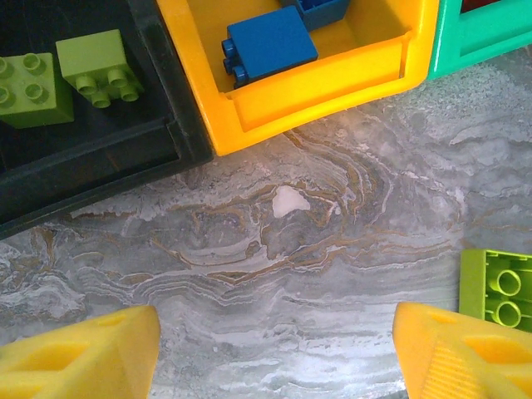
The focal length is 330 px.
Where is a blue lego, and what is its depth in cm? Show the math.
Position in the image: (270, 43)
Edges: (223, 60), (306, 30)
Apparent size = sqrt((306 - 223)^2 + (60 - 30)^2) = 88 px
Actual size: about 4.6 cm
Distance from the camera = focal length * actual size / apparent size = 330 * 4.6 / 88 = 17.2 cm
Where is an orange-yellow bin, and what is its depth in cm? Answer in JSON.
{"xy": [376, 51], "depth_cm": 15.8}
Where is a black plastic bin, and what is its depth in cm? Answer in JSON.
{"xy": [58, 168], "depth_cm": 14.0}
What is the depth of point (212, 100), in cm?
14.1
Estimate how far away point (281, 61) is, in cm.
16.4
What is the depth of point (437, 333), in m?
0.069
